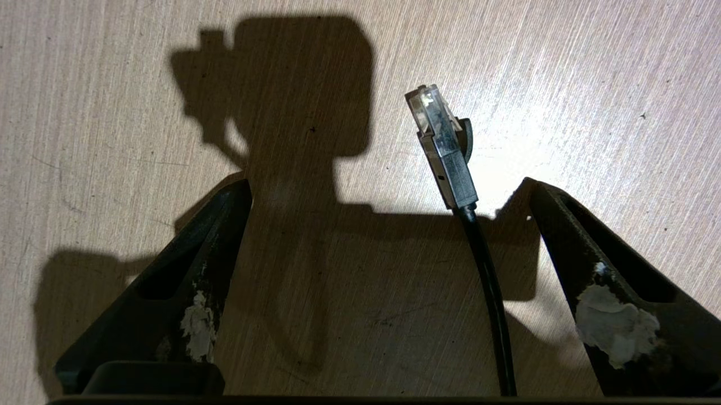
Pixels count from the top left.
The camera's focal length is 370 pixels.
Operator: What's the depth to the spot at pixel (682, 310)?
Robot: 2.8 in
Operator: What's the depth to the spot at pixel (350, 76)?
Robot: 4.9 in
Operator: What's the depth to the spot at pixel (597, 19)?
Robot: 4.4 in
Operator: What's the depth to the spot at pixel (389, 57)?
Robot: 4.8 in
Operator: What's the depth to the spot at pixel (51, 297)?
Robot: 6.1 in
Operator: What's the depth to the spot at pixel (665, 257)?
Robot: 5.0 in
